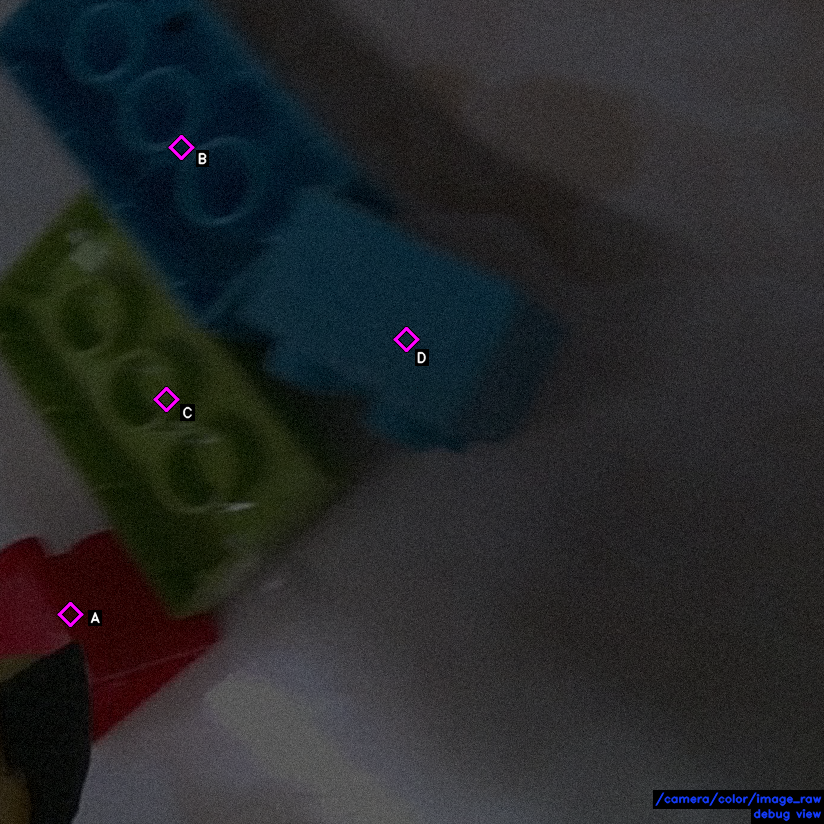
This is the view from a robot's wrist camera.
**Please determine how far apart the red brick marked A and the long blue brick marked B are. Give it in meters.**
0.068 meters

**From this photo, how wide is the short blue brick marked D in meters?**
0.020 meters

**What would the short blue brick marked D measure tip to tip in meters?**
0.043 meters

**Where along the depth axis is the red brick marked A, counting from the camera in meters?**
0.127 meters

